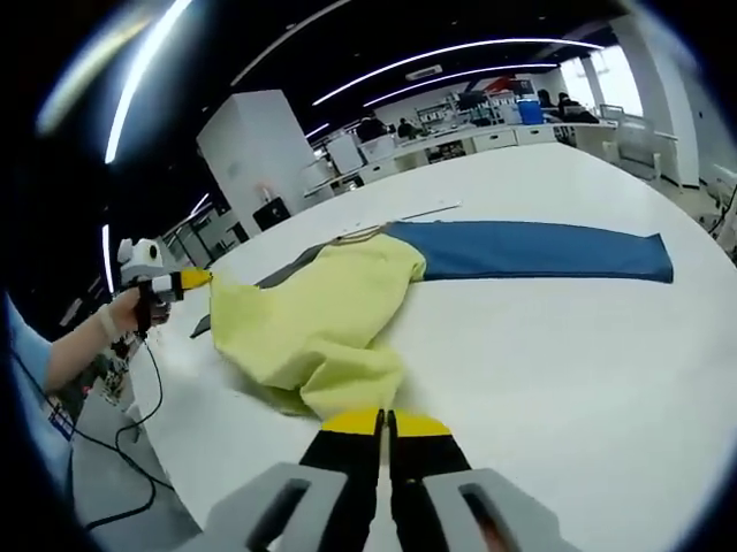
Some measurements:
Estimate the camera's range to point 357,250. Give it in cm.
about 40.4 cm
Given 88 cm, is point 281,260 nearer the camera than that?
yes
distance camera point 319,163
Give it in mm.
about 2309 mm
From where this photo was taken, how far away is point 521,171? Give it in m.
about 0.461 m
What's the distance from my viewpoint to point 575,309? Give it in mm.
about 154 mm
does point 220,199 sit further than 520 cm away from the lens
no
